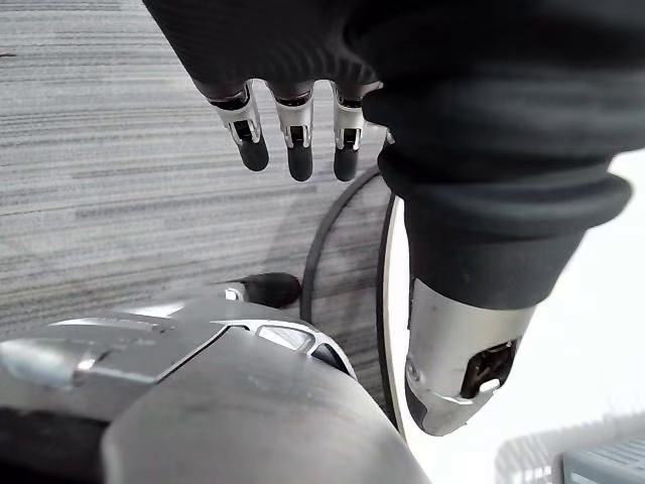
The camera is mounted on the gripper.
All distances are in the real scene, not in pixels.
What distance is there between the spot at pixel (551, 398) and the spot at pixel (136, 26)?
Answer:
Approximately 925 mm.
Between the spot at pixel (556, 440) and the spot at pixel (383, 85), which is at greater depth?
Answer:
That would be the spot at pixel (556, 440).
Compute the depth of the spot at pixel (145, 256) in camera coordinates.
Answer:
574 mm from the camera.
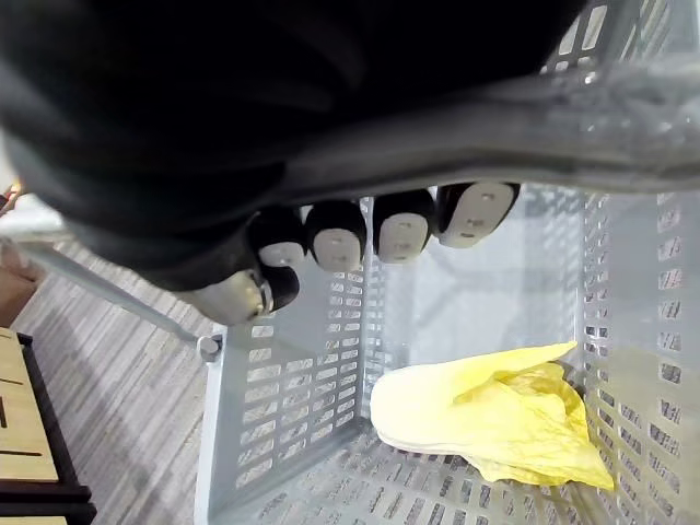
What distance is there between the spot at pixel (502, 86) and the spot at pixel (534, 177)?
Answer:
Approximately 18 mm.
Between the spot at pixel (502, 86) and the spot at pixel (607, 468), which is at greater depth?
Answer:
That would be the spot at pixel (607, 468).
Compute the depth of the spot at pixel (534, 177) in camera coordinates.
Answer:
64 mm from the camera.
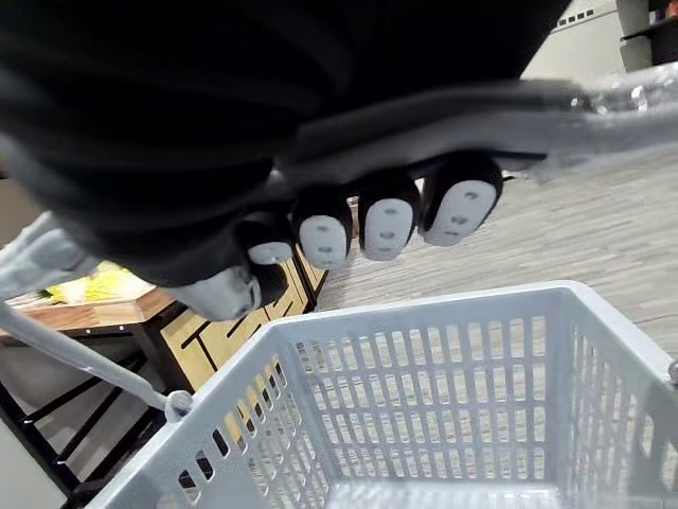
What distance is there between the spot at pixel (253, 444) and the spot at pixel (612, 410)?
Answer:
Approximately 236 mm.
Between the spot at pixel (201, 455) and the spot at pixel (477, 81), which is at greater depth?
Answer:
That would be the spot at pixel (201, 455).
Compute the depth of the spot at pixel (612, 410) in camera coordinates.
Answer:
153 mm from the camera.
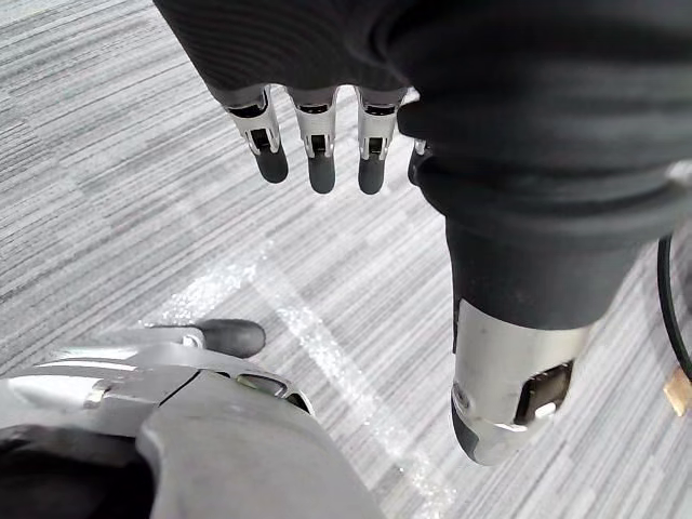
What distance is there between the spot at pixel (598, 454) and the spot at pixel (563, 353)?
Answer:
Approximately 996 mm.
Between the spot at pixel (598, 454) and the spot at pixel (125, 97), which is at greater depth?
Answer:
That would be the spot at pixel (598, 454).
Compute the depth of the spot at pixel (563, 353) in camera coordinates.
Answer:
75 mm from the camera.
